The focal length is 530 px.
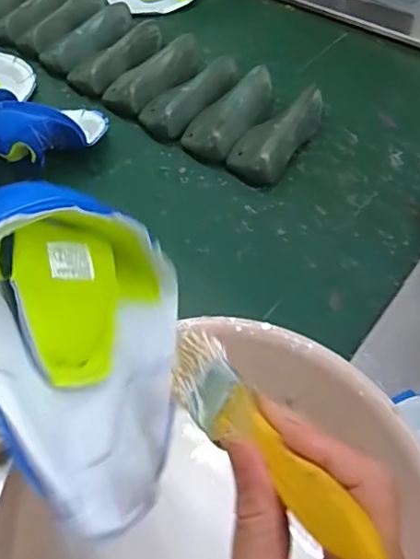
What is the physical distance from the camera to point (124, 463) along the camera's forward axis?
331mm

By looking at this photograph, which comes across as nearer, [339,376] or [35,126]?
[339,376]

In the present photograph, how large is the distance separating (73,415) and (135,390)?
0.056 meters

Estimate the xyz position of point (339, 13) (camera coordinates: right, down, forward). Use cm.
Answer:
(29.1, -59.3, 112.0)

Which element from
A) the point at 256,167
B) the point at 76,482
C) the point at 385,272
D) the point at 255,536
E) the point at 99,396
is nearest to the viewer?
the point at 255,536

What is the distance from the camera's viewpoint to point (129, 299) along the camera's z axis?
39.3cm

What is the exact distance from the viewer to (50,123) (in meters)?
0.722

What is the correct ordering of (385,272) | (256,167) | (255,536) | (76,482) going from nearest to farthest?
(255,536)
(76,482)
(385,272)
(256,167)

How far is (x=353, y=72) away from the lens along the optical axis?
0.971 meters

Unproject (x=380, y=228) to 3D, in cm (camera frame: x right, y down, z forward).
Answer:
(23.3, -7.6, 75.5)

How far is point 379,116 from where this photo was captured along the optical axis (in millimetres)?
895

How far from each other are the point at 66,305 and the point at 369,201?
571 millimetres

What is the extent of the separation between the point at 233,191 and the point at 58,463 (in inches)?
21.96

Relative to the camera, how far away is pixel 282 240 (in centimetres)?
74.3

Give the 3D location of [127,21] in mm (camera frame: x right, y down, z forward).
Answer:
(-165, -519, 985)

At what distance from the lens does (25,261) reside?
1.030ft

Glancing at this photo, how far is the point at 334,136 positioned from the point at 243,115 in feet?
0.517

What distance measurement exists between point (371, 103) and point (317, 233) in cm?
32.1

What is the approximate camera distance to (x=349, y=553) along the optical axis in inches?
8.28

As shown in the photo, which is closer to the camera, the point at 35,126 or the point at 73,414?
the point at 73,414

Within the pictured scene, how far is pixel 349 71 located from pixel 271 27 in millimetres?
218

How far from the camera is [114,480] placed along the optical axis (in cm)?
32.0

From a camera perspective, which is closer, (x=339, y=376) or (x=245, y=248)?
(x=339, y=376)
